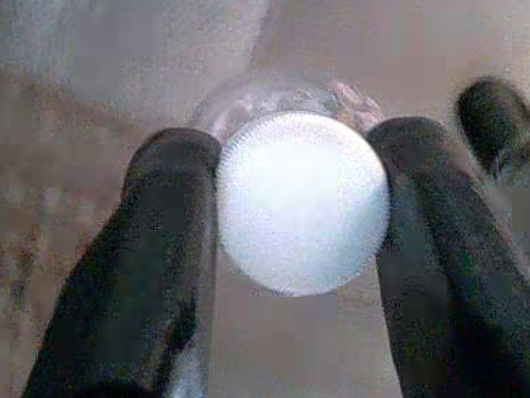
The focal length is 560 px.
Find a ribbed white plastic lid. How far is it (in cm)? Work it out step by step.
Location: (302, 190)
Edges: (303, 112), (303, 294)
Apparent span = 294 - 112 = 182 px
Physical span ~ 3.0 cm
Distance from the camera = focal length * physical span / apparent span = 560 * 3.0 / 182 = 9.2 cm
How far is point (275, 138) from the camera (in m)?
0.086
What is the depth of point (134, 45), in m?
0.648
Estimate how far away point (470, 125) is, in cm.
57.4
